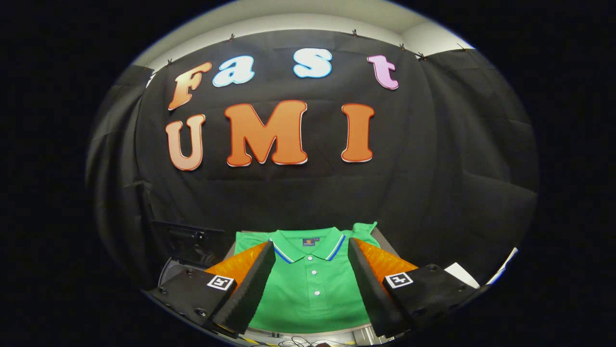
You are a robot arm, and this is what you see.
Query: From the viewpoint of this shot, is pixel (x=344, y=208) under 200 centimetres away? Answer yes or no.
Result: Yes
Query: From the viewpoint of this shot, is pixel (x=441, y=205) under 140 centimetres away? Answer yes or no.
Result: Yes
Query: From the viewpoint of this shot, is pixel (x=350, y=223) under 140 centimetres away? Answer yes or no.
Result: Yes
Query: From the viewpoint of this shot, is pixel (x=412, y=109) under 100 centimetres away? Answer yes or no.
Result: Yes
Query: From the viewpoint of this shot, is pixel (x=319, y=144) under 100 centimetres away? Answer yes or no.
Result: Yes
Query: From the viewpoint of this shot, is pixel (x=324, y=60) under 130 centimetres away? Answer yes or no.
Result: Yes
